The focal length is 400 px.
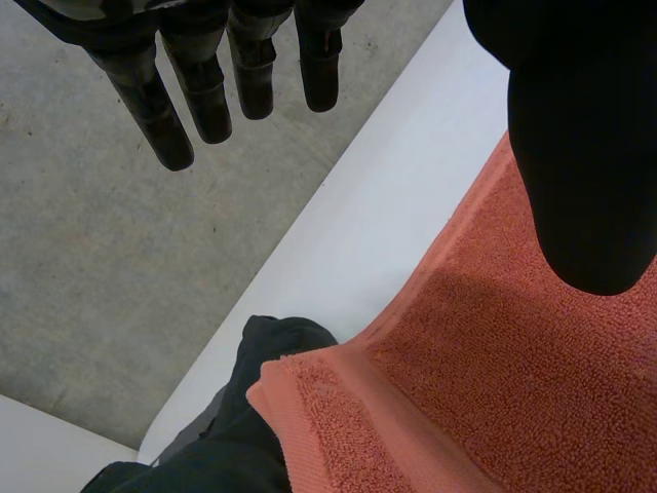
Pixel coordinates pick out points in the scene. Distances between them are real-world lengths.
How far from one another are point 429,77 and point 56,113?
52.7 cm

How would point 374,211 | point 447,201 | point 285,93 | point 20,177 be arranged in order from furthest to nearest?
point 285,93
point 20,177
point 374,211
point 447,201

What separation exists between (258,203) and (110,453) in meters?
0.436

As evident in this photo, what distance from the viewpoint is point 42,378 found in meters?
0.585

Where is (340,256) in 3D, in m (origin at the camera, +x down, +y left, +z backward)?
(0.007, -0.012, -0.446)

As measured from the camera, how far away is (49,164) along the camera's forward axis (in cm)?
55.7

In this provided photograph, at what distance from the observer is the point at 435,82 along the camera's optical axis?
0.545 m

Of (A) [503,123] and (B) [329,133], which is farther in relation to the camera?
(B) [329,133]

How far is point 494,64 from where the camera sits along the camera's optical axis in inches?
16.94

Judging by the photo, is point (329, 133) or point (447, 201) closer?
point (447, 201)

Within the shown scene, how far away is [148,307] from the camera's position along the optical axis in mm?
628

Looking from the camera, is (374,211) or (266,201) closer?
(374,211)

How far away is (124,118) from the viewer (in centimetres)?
58.4

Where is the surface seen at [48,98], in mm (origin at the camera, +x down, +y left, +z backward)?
(-208, 385, -547)

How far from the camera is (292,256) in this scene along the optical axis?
0.585 metres

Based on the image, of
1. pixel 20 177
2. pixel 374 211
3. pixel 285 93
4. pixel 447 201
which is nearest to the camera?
pixel 447 201

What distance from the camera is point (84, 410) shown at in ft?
2.005

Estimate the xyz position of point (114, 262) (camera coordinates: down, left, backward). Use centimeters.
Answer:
(1.9, 32.3, -60.2)

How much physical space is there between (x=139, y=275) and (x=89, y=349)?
13.2cm

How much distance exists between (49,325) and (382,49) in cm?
70.1

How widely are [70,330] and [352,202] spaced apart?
0.456m

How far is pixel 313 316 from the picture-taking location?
1.332ft

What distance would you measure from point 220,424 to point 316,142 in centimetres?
48.6
